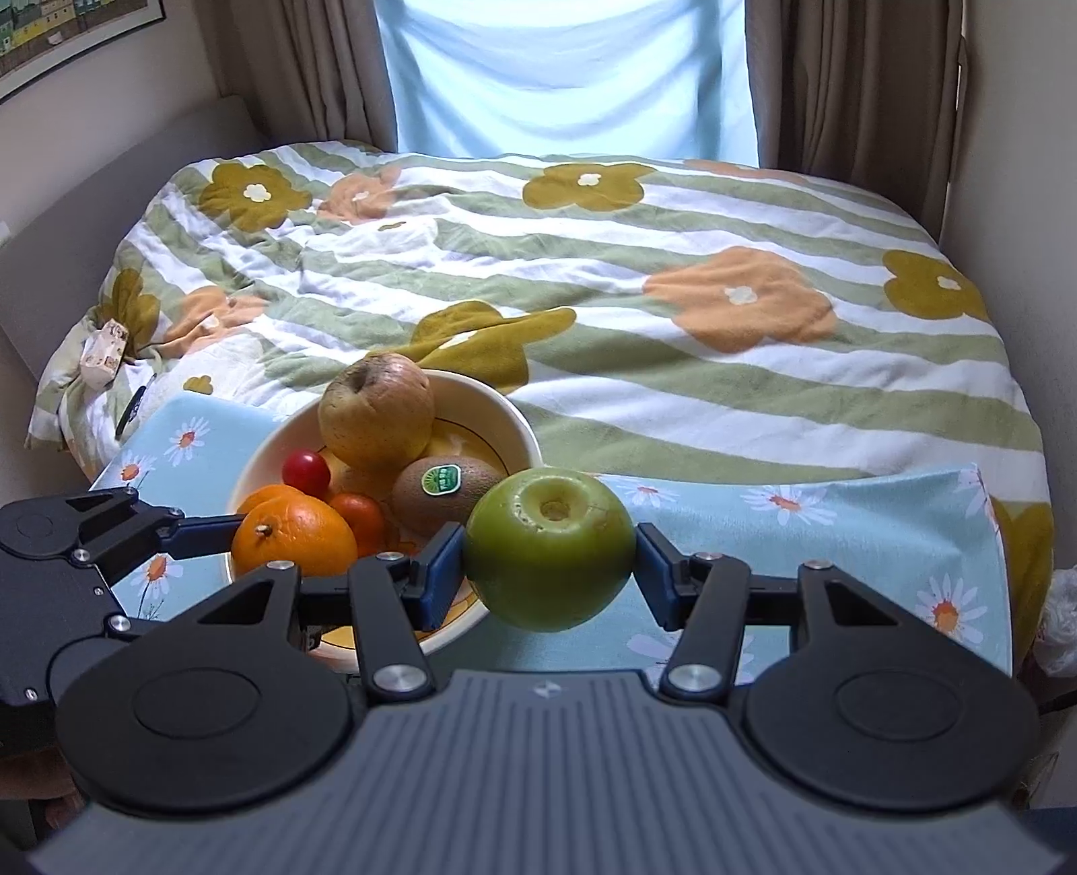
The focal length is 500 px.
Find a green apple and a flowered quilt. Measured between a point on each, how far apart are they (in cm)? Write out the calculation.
Green apple: pixel (551, 542), depth ≈ 11.8 cm
Flowered quilt: pixel (674, 320), depth ≈ 64.0 cm
Gap in the image plane ≈ 22.9 cm
Depth gap = 64.0 − 11.8 = 52.2 cm
Total distance = √(gap in the image plane² + depth gap²) = √(22.9² + 52.2²) = 57.0 cm
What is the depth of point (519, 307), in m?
0.733
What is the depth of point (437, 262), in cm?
86.4
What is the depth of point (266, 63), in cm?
113.6
